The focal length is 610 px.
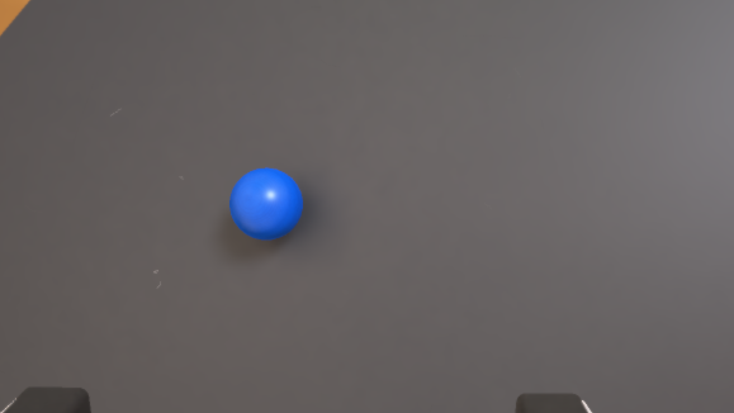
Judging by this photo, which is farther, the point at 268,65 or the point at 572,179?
the point at 268,65

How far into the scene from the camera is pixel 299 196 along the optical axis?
21.6cm

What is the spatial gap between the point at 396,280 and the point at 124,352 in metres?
0.112

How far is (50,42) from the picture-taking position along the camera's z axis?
275 mm

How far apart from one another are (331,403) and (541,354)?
0.246ft

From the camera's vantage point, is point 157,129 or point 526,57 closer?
point 526,57

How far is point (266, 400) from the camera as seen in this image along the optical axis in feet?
0.723

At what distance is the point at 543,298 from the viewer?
0.661 feet

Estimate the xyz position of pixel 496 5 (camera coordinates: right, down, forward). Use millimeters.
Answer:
(48, -74, 223)

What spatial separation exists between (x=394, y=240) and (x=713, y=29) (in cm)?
12.9

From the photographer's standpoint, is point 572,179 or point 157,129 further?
point 157,129

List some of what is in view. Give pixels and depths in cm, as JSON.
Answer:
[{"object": "ball", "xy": [266, 204], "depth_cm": 20.6}]

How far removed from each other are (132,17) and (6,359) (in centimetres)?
15.3

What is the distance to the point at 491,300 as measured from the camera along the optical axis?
0.675 ft

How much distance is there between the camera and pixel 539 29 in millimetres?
217

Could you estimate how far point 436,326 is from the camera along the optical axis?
209mm

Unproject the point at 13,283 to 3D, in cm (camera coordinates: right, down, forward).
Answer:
(-14.9, 3.2, 25.8)

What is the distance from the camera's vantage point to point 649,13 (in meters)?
0.208
